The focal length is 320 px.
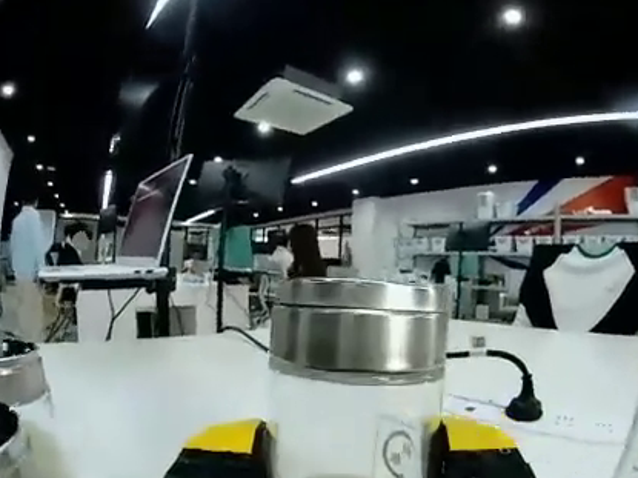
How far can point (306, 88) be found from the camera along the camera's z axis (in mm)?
2798

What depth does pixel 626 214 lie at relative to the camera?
294.3cm

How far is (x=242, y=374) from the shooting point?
1.215 ft

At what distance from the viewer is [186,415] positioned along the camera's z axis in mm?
241

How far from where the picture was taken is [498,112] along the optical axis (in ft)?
11.076

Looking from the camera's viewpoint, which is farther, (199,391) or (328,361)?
(199,391)

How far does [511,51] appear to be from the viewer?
2.258m

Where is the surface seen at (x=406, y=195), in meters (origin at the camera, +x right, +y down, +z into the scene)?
(1.648, -0.842, 6.000)

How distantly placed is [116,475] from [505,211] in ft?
17.949

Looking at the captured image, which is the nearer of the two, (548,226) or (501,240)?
(548,226)

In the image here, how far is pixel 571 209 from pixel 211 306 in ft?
16.152

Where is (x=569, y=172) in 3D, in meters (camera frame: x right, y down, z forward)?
(3.896, -1.191, 3.950)

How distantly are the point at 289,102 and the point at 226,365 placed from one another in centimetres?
303.1

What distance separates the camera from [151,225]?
25.53 inches

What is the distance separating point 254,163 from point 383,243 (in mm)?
4327

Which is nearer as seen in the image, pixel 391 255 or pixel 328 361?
pixel 328 361

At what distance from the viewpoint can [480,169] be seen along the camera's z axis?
505.0 cm

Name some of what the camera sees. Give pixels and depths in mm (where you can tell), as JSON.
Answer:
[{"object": "glass seasoning bottle", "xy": [357, 438]}, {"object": "laptop", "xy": [154, 228], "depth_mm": 630}, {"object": "black cable", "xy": [521, 395]}]
